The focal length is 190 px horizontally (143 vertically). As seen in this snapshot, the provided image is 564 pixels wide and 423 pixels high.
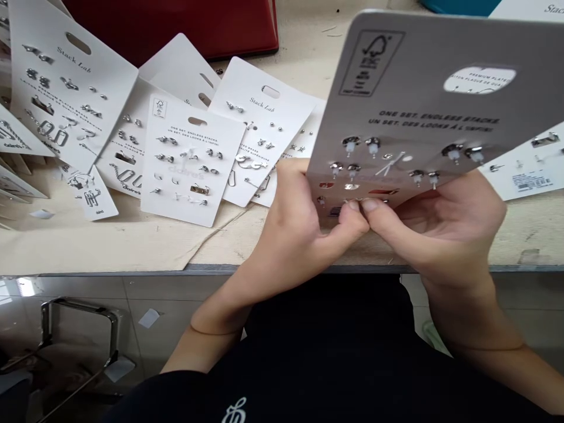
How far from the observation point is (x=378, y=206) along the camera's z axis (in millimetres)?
119

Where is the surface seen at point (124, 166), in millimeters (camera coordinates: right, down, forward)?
(-144, -56, 173)

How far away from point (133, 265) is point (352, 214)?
0.26 meters

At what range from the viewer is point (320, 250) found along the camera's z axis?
118 millimetres

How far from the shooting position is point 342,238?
116 mm

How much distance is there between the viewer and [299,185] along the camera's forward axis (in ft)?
0.32

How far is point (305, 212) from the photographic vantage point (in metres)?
0.10

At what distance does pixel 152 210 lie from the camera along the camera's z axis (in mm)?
187

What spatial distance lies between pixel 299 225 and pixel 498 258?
0.22 meters

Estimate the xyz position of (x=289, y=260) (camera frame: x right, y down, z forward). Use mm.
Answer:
(5, 41, 116)

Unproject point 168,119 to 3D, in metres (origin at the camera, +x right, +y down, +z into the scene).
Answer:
(-0.087, -0.094, 0.143)

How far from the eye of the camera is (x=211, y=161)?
0.16 metres

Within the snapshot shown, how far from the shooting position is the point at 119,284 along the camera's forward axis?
1190mm

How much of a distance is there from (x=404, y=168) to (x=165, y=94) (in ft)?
0.57

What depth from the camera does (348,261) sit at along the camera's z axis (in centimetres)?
19.3
